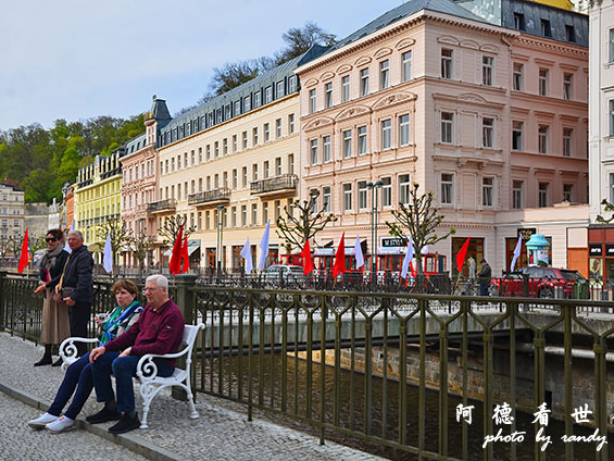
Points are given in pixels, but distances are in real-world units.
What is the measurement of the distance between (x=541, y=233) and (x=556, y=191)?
715cm

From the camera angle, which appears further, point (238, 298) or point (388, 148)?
point (388, 148)

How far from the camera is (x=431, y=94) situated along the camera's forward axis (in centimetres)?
4089

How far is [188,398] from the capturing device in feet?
23.8

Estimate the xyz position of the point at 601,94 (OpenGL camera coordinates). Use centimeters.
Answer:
(1410, 653, -3644)

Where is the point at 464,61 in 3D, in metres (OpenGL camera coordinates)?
(8.73, 9.37, -42.12)

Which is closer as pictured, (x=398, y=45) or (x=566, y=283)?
(x=566, y=283)

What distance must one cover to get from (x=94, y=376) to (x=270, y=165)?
49.3 meters

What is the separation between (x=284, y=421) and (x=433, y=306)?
7465mm

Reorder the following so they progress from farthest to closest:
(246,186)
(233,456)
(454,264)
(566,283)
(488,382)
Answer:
(246,186), (454,264), (566,283), (233,456), (488,382)

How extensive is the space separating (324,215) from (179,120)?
31717 millimetres

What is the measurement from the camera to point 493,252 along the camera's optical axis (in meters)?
42.0

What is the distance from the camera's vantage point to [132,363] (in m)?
6.87

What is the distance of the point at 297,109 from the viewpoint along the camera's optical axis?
5215cm

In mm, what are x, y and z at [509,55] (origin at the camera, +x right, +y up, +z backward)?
(11586, 9999, -43576)

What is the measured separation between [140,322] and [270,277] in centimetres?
1850

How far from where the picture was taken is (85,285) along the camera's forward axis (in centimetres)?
1016

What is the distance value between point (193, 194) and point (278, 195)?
17.4 meters

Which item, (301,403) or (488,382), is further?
(301,403)

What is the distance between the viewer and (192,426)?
6.97 m

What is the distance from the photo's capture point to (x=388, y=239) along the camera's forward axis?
4197cm

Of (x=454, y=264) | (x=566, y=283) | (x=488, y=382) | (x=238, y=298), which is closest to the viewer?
(x=488, y=382)

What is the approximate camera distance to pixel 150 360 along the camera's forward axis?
6928mm
